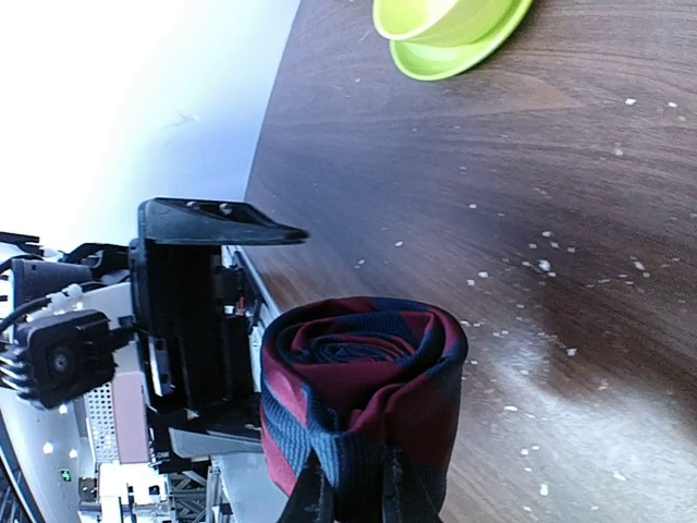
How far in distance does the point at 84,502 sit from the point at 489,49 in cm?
405.3

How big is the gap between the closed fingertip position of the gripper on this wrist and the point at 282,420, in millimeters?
25

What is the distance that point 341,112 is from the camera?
37.7 cm

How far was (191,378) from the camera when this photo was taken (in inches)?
7.52

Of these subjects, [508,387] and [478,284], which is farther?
[478,284]

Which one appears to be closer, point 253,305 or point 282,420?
point 282,420

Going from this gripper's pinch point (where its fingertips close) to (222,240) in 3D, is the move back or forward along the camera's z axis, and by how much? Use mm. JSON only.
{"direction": "forward", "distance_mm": 60}

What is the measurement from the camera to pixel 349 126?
0.358 meters

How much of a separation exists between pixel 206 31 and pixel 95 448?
988mm

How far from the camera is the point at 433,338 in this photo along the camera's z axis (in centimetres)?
11.4

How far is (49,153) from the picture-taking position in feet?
1.768

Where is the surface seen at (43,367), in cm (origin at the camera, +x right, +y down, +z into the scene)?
(-12.5, 4.3, 10.7)

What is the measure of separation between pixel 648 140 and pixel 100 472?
424.1 centimetres

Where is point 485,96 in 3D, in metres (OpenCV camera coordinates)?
(0.082, -0.102, 0.207)

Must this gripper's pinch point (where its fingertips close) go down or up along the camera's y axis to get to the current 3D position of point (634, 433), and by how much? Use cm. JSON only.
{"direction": "down", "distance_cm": 1.8}

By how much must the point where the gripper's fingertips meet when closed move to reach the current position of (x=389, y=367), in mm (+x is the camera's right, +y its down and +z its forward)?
(8, -24, 7)

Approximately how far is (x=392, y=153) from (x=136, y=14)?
637mm

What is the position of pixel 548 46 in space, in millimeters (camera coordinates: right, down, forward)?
(110, -120, 165)

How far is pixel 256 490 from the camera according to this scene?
0.490 metres

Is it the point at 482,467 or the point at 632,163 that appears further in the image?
the point at 482,467

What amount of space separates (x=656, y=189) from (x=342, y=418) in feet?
0.493

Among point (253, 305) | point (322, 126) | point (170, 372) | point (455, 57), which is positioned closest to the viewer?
point (170, 372)

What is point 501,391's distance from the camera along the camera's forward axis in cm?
17.7

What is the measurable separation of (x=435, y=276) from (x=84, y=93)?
0.726m

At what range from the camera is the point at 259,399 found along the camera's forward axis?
0.211m

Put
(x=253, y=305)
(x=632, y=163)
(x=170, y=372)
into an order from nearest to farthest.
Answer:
(x=632, y=163) → (x=170, y=372) → (x=253, y=305)

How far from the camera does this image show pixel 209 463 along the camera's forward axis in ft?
2.843
